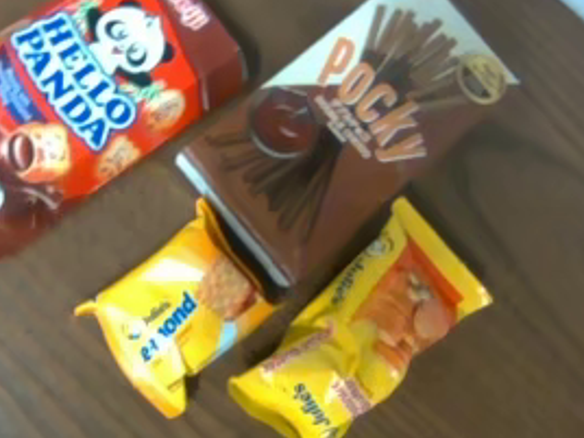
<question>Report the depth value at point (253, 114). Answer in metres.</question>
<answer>0.32 m</answer>
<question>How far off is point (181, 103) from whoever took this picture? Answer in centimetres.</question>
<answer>30 cm</answer>
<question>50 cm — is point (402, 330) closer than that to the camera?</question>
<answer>yep</answer>
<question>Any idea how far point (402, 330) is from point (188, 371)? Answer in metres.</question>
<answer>0.09 m</answer>
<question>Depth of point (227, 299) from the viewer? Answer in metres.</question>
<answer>0.30 m</answer>
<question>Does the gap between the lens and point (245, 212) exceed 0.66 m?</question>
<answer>nope</answer>
